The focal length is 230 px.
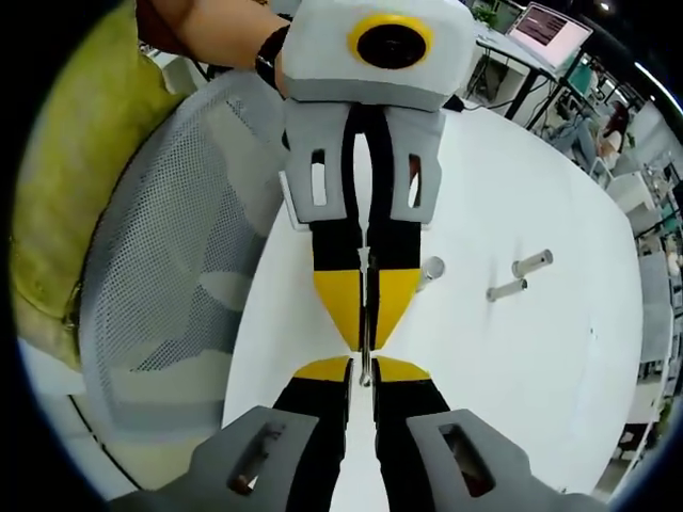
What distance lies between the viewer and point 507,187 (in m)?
0.307

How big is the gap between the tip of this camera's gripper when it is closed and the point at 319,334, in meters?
0.107

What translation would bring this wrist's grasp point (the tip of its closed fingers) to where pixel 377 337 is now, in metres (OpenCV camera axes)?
(0.008, -0.022, -0.017)

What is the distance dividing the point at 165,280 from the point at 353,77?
0.227 m

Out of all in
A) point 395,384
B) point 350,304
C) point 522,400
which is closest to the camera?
point 395,384

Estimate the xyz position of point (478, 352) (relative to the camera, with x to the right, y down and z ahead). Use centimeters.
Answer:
(15.0, 11.2, 22.4)

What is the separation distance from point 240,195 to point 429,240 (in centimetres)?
23.8

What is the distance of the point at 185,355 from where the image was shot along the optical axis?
0.181m

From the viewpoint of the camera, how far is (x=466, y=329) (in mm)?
233

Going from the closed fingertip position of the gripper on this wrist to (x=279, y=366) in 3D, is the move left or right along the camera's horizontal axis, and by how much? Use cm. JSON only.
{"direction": "left", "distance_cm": 8.2}

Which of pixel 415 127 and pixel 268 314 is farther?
pixel 268 314

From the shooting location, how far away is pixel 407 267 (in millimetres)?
104

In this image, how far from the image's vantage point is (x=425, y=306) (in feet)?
0.785

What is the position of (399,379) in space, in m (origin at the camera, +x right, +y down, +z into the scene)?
(0.019, 0.050, 0.083)

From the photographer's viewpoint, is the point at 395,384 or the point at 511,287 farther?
the point at 511,287

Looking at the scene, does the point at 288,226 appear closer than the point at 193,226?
No

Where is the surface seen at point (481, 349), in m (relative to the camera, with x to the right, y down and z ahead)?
(0.155, 0.109, 0.225)

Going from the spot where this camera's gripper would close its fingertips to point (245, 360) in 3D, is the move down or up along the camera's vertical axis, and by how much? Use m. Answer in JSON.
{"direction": "down", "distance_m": 0.049}

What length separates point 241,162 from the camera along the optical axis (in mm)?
230

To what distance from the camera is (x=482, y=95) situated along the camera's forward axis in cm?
154.1

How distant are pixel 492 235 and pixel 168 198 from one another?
392 millimetres

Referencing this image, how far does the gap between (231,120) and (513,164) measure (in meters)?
0.471

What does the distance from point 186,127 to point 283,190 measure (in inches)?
7.02

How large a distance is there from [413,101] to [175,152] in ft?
0.704

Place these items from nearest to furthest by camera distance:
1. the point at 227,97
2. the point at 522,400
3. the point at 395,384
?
the point at 395,384, the point at 227,97, the point at 522,400

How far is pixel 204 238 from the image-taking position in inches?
8.12

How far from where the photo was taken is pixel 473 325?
234mm
